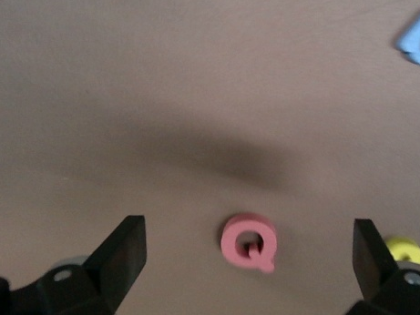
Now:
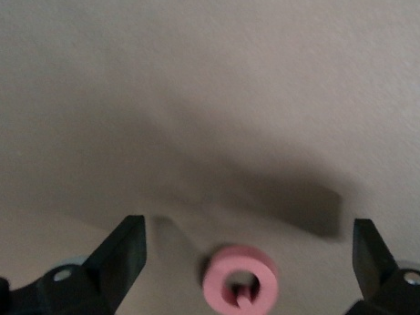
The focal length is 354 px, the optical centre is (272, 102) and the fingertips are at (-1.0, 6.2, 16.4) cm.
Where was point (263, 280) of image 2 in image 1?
[265, 236]
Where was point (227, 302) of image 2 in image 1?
[240, 256]
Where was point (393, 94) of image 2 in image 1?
[331, 76]
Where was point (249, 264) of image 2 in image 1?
[252, 226]
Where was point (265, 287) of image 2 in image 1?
[268, 241]
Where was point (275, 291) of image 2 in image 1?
[276, 243]
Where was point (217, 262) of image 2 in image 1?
[228, 227]
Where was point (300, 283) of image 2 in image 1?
[294, 233]
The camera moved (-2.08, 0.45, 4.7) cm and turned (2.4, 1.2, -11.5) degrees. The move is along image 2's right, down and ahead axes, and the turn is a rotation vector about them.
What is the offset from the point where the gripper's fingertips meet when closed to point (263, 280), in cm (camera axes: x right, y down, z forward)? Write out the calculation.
In image 1: (265, 236)
Lens distortion: small
Corrected for the turn = (265, 236) rotated by (-2.4, -1.2, 11.5) degrees = (229, 248)
Disparity in x = 229 - 263 = -34 px
Pixels from centre = 229 - 272 = -43 px
Depth = (focal length * move right - pixels from centre * move ahead) / disparity = (354 * (-2.08) - (-43) * 4.7) / (-34) = (-736.32 - (-202.1)) / (-34) = -534.22 / (-34) = 15.7 cm
Right of the camera = (x - centre x) * depth / focal length = (263 - 272) * 15.7 / 354 = -0.4 cm
Down from the camera = (y - centre y) * depth / focal length = (280 - 102) * 15.7 / 354 = 7.9 cm
From the fingertips = (right, down, depth) - fingertips = (-0.4, 7.9, 15.7) - (-1.0, 6.2, 16.4) = (0.6, 1.7, -0.7) cm
Between the fingers? maybe
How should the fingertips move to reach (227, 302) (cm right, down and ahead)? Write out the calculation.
In image 1: (240, 256)
Lens distortion: small
Corrected for the turn = (240, 256) rotated by (-2.4, -1.2, 11.5) degrees = (200, 264)
Disparity in y = 264 - 302 = -38 px
Pixels from centre = 264 - 102 = 162 px
Depth = (focal length * move down - pixels from centre * move ahead) / disparity = (354 * 0.45 - 162 * 4.7) / (-38) = (159.3 - 761.4) / (-38) = -602.1 / (-38) = 15.8 cm
Right of the camera = (x - centre x) * depth / focal length = (227 - 272) * 15.8 / 354 = -2.0 cm
Down from the camera = (y - centre y) * depth / focal length = (302 - 102) * 15.8 / 354 = 8.9 cm
From the fingertips = (right, down, depth) - fingertips = (-2.0, 8.9, 15.8) - (-1.0, 6.2, 16.4) = (-1.0, 2.7, -0.6) cm
Between the fingers? no
